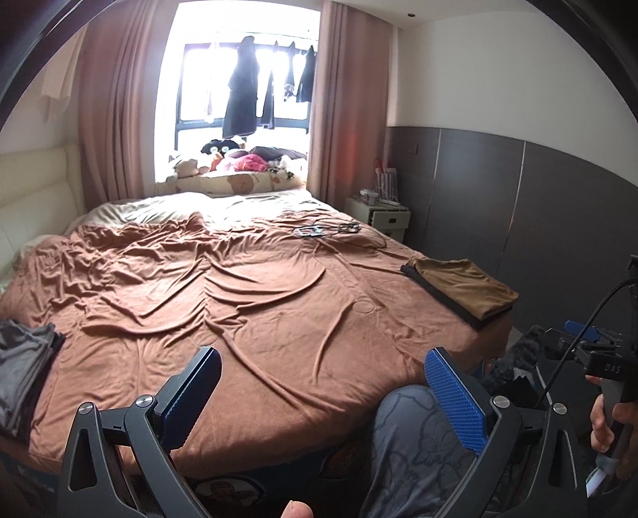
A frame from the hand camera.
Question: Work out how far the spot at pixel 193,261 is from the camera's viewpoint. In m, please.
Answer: 0.769 m.

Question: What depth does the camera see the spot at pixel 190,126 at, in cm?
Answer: 201.8 cm.

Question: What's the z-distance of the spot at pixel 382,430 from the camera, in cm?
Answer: 30.8 cm.

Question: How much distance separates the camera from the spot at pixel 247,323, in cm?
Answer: 51.3 cm.

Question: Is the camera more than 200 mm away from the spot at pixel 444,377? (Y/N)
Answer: N.

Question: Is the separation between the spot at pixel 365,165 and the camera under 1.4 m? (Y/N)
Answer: N.

